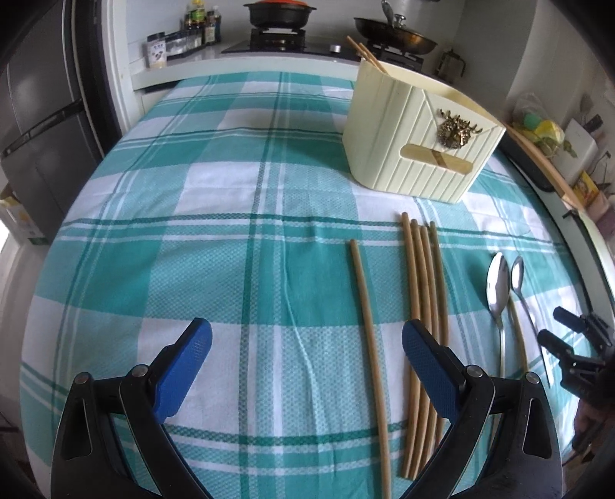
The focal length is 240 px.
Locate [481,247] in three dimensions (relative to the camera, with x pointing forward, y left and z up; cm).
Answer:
(22.6, -20.9, 0.8)

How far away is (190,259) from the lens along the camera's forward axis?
0.174 m

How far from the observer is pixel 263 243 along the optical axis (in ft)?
0.627

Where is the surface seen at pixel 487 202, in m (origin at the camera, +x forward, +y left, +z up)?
(0.283, -0.282, 0.080)

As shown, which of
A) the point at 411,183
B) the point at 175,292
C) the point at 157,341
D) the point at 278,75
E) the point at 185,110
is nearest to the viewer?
the point at 157,341

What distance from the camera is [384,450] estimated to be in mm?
109

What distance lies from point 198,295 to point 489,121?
0.309 m

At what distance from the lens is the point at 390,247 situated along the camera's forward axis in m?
0.206

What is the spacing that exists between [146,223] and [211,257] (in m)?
0.084

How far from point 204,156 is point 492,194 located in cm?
43.9

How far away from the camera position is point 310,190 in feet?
0.769

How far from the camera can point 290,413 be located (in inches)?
4.86

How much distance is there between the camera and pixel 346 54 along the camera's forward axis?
53.2 centimetres

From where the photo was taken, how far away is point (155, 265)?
6.56 inches

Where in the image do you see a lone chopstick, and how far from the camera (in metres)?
(372, 345), 0.153 metres

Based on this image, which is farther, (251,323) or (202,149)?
(202,149)

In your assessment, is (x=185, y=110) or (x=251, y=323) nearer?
(x=251, y=323)

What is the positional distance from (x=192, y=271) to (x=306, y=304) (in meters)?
0.092
